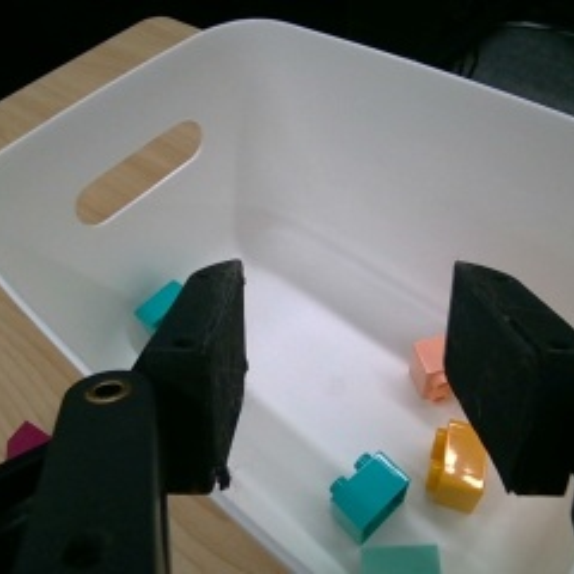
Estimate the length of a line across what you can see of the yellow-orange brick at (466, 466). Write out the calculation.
True span ≈ 2.3 cm
Edge pixels: (432, 461), (486, 470)
Span in the image = √((486 - 432)² + (470 - 461)²) = 55 px
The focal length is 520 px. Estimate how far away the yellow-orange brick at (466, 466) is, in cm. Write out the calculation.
Depth = focal length × true span / span in the image = 520 × 2.3 / 55 = 21.7 cm
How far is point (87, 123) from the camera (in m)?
0.239
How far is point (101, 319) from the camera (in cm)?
28.2
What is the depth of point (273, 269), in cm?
35.0
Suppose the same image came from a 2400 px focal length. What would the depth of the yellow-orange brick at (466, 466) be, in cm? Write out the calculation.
Depth = focal length × true span / span in the image = 2400 × 2.3 / 55 = 100.4 cm
